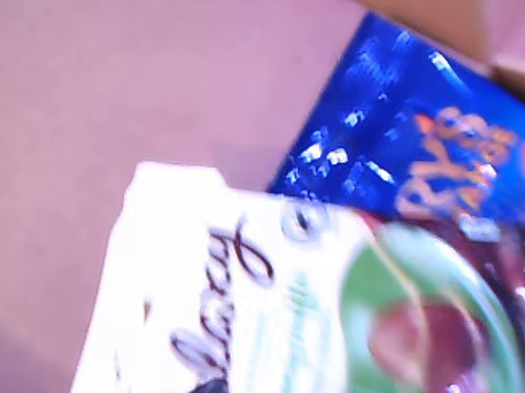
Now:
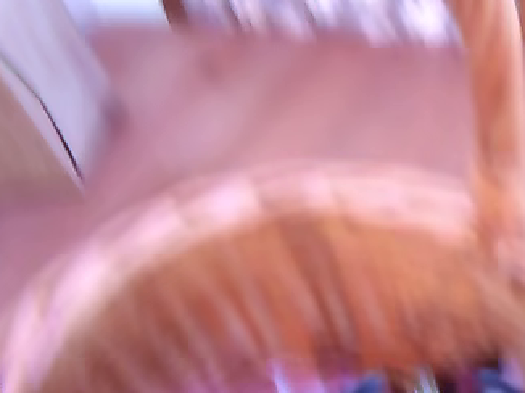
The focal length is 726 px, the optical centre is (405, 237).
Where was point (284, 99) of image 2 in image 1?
out of view
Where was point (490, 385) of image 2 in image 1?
on the gripper
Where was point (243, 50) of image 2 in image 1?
out of view
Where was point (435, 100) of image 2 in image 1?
out of view
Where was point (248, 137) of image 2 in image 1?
out of view
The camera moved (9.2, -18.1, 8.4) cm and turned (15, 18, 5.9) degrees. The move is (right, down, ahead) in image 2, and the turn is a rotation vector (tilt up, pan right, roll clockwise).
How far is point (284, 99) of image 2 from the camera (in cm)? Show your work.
Same point in image 1: out of view, so can't triangulate
Depth ≈ 46.5 cm
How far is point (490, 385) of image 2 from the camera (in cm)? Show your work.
Same point in image 1: it moves with the camera, so can't triangulate
Depth ≈ 12.5 cm
